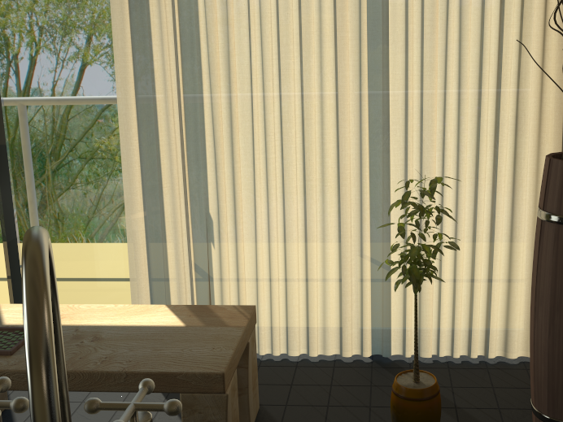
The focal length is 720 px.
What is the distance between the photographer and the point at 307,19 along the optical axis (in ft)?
8.88

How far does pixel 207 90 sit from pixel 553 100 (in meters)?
1.34

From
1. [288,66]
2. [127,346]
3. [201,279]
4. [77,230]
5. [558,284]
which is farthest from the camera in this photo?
[77,230]

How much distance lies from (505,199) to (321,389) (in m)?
1.03

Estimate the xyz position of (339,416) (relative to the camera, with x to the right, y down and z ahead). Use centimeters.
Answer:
(21, 73, 261)

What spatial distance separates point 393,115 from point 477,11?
1.64 feet

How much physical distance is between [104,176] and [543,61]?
1896mm

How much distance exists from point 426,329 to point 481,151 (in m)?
0.77

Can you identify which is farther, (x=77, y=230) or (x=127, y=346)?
(x=77, y=230)

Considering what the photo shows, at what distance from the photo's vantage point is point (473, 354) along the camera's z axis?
2945 millimetres

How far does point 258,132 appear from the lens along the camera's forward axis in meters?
2.85

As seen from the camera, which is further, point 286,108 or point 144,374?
point 286,108

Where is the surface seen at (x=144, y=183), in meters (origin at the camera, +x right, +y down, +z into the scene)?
(-0.56, -0.11, 2.99)

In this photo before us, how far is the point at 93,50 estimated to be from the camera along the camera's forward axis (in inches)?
121

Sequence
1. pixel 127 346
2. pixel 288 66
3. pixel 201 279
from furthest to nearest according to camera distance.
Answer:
pixel 201 279 → pixel 288 66 → pixel 127 346

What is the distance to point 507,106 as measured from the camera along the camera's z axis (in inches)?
106

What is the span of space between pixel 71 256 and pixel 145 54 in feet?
3.41

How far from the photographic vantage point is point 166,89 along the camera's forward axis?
286cm

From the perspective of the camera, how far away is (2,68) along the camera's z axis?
3.16 meters

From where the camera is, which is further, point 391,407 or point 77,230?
point 77,230

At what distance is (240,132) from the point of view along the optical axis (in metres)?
2.87

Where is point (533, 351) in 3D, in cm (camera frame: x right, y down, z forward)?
(78, 44, 221)

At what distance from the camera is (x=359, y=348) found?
3.03m
